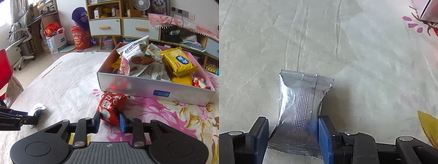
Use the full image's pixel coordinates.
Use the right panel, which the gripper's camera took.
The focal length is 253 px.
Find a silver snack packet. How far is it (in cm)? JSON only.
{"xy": [304, 101], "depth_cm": 14.9}
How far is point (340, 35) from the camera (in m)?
0.216
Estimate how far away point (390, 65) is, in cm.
20.4
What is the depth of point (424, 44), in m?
0.221
